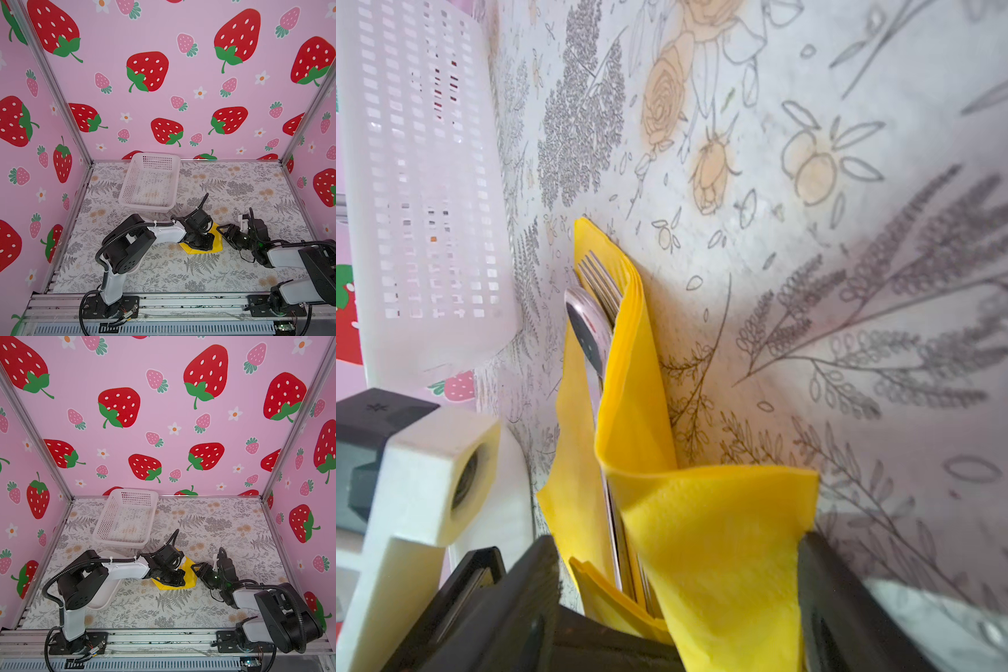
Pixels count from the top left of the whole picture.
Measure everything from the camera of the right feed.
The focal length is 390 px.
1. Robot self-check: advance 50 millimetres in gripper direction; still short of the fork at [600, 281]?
yes
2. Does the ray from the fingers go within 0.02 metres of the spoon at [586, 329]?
no
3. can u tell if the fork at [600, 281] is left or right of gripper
left
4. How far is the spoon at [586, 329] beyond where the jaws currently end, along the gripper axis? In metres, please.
0.096 metres
